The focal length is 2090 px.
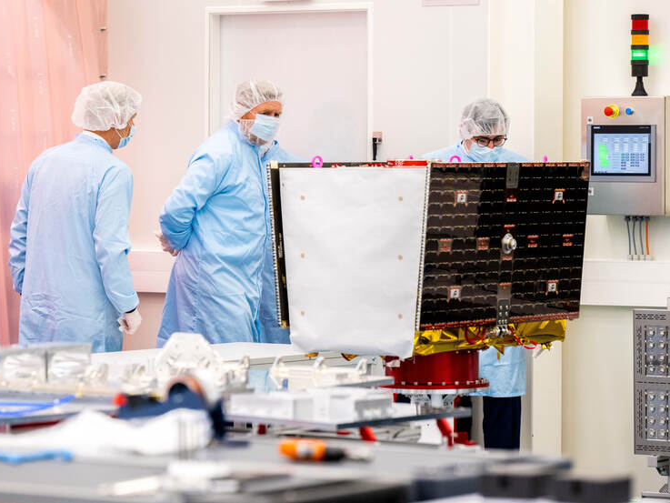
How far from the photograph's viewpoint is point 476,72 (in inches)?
391

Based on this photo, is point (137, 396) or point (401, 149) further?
point (401, 149)

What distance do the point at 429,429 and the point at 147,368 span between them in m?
0.81

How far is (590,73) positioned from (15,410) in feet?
17.4

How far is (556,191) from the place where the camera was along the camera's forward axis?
5.72 meters

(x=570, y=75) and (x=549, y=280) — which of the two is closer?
(x=549, y=280)

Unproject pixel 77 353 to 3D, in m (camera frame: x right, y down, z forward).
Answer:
(-0.65, 0.26, 5.24)

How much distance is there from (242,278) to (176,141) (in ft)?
6.72

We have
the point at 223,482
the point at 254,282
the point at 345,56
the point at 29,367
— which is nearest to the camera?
the point at 223,482

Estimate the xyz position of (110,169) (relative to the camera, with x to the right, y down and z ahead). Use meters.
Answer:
(-0.86, -0.31, 8.00)

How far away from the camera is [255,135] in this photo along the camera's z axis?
29.0 ft

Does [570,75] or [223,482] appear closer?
[223,482]

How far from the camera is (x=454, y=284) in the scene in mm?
5370

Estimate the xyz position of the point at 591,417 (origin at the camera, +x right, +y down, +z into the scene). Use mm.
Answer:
(1167, 757, 9511)

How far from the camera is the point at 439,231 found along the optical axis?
526 cm

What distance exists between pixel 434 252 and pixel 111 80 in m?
5.76

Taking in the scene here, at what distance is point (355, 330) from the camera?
5362 millimetres

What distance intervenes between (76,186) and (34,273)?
1.23 ft

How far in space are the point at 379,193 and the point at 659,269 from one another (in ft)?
13.4

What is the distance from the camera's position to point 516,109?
31.4ft

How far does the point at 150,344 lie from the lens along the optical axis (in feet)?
34.9

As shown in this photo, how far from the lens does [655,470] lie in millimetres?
9347

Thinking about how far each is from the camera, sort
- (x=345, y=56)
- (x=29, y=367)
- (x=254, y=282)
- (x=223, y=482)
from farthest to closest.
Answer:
(x=345, y=56) > (x=254, y=282) > (x=29, y=367) > (x=223, y=482)
